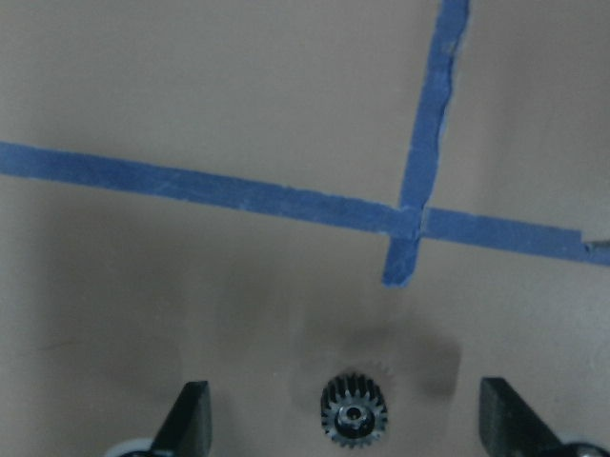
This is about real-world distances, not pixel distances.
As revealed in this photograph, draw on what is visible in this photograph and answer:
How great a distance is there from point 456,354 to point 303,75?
10.4 centimetres

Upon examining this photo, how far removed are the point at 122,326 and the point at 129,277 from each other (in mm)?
18

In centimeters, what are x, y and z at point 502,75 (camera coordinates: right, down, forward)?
(5.8, -4.6, 13.1)

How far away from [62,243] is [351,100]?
0.338ft

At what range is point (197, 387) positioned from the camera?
0.456 ft

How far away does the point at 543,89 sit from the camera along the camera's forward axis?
0.432 ft

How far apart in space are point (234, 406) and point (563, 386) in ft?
0.37

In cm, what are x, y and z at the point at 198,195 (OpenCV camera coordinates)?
(-3.4, -1.1, 14.0)

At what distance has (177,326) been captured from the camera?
0.489ft

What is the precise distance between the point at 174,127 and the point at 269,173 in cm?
3.2

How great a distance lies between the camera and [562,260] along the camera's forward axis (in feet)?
0.47

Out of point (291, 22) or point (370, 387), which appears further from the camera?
point (370, 387)

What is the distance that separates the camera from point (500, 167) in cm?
13.6

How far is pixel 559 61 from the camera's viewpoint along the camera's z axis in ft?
0.43

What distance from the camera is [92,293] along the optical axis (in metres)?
0.15

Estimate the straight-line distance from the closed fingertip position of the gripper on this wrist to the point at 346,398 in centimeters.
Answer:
1.6

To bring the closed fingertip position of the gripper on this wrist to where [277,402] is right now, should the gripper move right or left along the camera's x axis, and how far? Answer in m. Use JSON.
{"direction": "left", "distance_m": 0.023}

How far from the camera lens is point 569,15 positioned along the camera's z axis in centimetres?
12.7

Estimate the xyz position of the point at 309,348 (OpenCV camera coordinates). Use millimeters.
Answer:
(1, 40, 150)

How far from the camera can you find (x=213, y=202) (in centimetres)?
14.0

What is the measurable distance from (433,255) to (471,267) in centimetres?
1.3

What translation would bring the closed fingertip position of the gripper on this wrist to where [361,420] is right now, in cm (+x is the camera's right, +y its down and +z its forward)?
(0.6, 0.6, -1.3)
